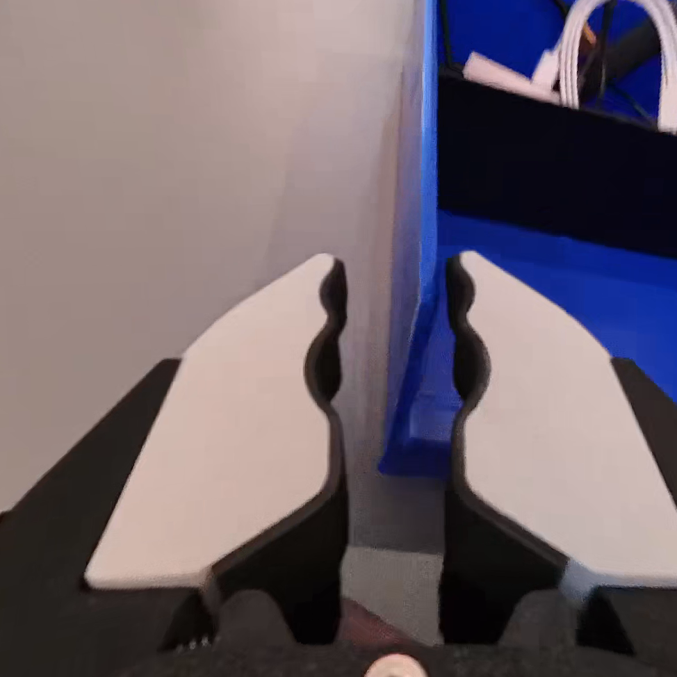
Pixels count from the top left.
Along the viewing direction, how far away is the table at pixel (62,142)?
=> That's 10.7 inches.
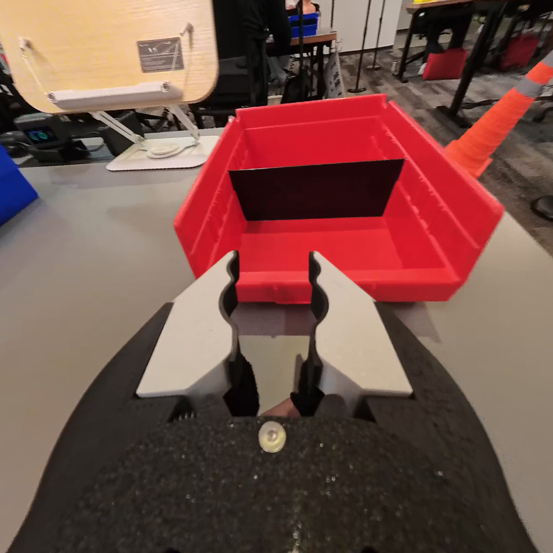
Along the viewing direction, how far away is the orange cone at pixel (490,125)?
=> That's 53.7 inches.
